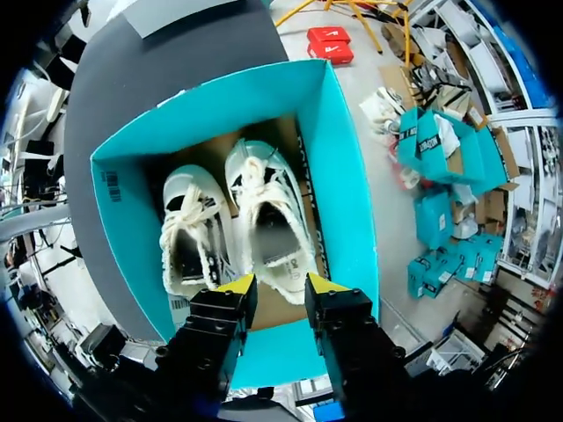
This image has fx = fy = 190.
Q: Verify: the spot at pixel (173, 174) has smaller depth from the camera than the box located at (339, 175).
A: No.
Q: The spot at pixel (173, 305) and the spot at pixel (269, 294): which is further from the camera?
A: It's the spot at pixel (269, 294).
Q: Which is farther from the spot the photo was taken from, the spot at pixel (223, 201) or the spot at pixel (244, 230)?
A: The spot at pixel (223, 201) is further away.
Q: How far away does the spot at pixel (411, 213) sit from the point where this was shot? Answer in inches.
A: Roughly 44.5 inches.
Q: Along the viewing direction, how far away is the spot at pixel (316, 249)? Answer in inches.
A: The spot at pixel (316, 249) sits about 12.4 inches away.
